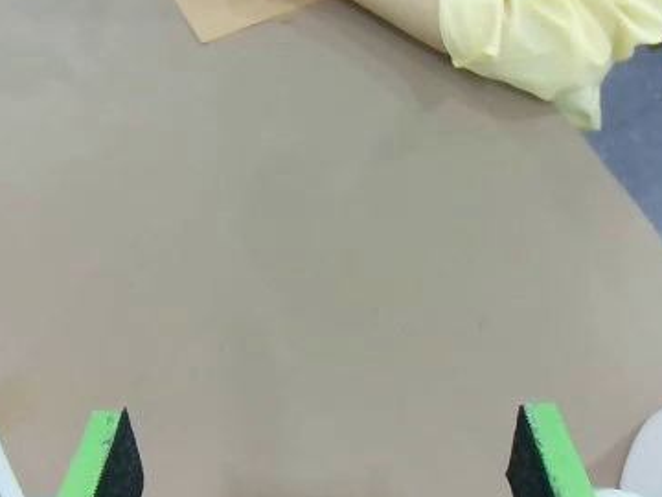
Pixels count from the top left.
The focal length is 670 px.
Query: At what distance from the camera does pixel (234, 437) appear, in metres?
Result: 0.492 m
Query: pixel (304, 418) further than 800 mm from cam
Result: no
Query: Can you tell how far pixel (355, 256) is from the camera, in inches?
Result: 22.0 in
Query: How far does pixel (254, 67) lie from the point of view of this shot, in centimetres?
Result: 62.7 cm
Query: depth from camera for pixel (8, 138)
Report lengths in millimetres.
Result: 578 mm
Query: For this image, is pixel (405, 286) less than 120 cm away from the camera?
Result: yes
